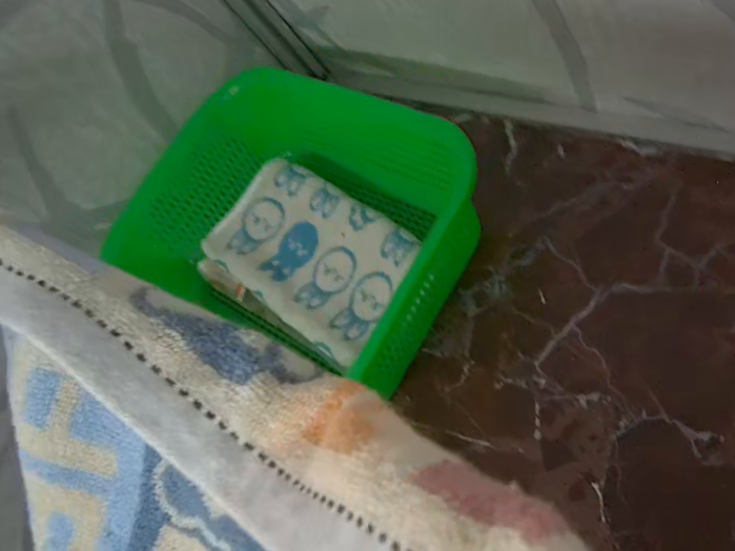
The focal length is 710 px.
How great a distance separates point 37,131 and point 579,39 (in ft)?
1.71

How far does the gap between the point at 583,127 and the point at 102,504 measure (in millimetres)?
545

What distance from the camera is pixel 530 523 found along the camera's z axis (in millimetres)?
98

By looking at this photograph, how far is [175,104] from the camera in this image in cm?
84.8

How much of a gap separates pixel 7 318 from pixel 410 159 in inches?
19.46

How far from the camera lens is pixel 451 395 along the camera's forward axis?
606 mm

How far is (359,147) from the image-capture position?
73.6 centimetres

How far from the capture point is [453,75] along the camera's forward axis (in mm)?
773

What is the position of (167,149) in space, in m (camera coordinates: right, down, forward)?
(-0.193, -0.124, 0.807)

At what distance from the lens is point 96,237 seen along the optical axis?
82.9 centimetres

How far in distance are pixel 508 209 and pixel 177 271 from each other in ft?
1.21

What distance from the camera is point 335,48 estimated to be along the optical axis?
0.87 meters

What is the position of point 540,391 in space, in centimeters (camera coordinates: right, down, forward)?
(14.3, 8.8, 55.9)

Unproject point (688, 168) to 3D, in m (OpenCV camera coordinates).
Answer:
(0.277, -0.086, 0.563)

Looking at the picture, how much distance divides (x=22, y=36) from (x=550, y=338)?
0.55 meters

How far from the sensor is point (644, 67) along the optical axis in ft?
1.89

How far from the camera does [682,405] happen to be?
1.596 feet
